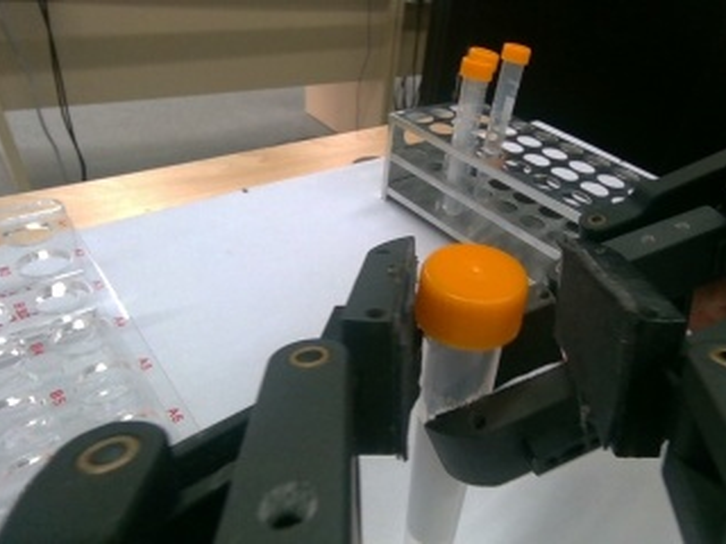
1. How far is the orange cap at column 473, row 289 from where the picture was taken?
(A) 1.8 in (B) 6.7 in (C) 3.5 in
C
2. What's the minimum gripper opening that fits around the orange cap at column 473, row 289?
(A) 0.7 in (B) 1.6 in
A
